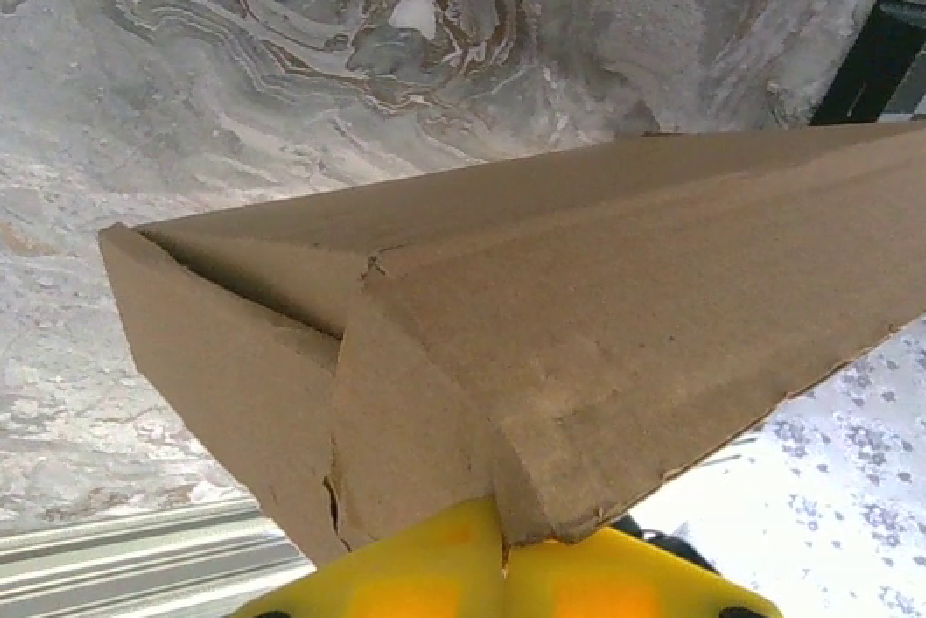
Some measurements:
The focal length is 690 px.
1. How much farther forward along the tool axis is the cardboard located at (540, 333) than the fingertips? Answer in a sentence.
The cardboard located at (540, 333) lies ahead of the gripper tips, along the gripper axis, by 1.9 centimetres.
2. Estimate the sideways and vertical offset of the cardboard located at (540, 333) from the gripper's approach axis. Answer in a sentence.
The in-plane displacement from the gripper axis to the cardboard located at (540, 333) amounts to 0.6 centimetres to the right and 2.0 centimetres up.
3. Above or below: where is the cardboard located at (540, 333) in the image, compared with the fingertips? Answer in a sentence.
The cardboard located at (540, 333) appears above the fingertips in the image.
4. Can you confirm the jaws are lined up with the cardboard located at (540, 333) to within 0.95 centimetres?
no
